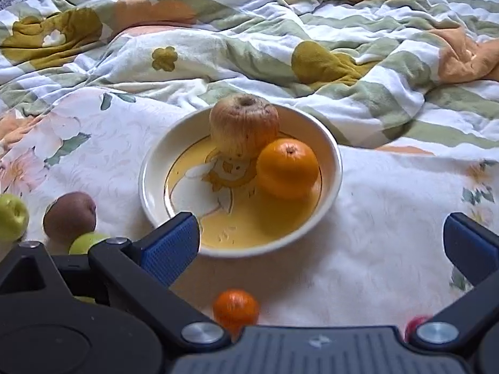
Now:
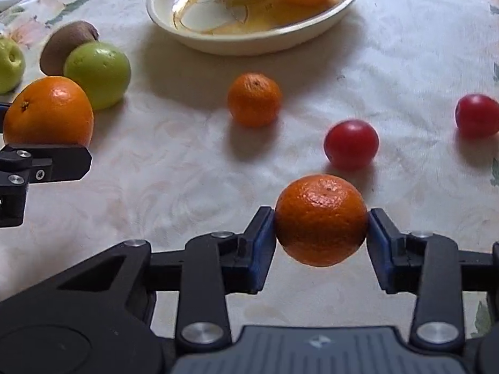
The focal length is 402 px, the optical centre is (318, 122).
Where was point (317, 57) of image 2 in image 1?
[293, 259]
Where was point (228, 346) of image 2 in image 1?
on the gripper
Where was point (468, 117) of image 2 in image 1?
hidden
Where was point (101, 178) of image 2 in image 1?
hidden
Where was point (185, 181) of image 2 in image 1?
hidden
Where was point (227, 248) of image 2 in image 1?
on the gripper
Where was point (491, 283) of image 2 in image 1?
on the gripper
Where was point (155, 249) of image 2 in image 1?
out of view
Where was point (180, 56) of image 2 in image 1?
hidden
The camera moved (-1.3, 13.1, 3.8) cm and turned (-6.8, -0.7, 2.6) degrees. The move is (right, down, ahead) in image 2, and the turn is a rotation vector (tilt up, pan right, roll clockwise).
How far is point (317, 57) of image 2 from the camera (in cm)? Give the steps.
Same point in image 1: (293, 259)
Lens distortion: too large to triangulate
Depth ~ 30.8 cm
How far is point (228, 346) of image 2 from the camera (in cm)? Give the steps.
Same point in image 1: it moves with the camera, so can't triangulate
Depth ~ 5.6 cm
